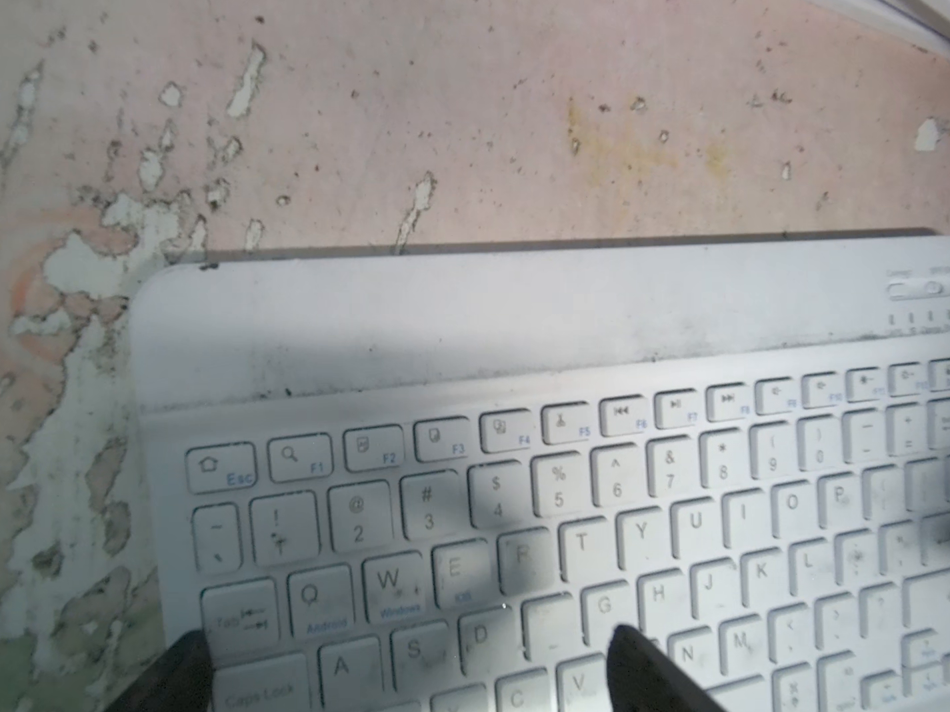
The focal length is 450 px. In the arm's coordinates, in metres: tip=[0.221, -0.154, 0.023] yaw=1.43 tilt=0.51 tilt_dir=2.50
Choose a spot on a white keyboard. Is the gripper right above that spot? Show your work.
White keyboard: pixel (413, 544)
Going straight down, the gripper lands at: (412, 614)
Error right in the image: about 0.001 m
Error up in the image: about 0.013 m
Image right, in the arm's axes = (cos(yaw), sin(yaw)) = (cos(1.43), sin(1.43)) = (0.140, 0.990)
Image up, in the arm's axes = (-sin(yaw), cos(yaw)) = (-0.990, 0.140)
Move = error right * image right + error up * image up = 0.001 * (0.140, 0.990) + 0.013 * (-0.990, 0.140) = (-0.013, 0.003) m
Target = tip + move = (0.221, -0.154) + (-0.013, 0.003) = (0.208, -0.151) m
Distance to move = sqrt((-0.013)^2 + 0.003^2) = 0.013 m
Lined up (within 0.02 m)? 0.013 < 0.02, so yes
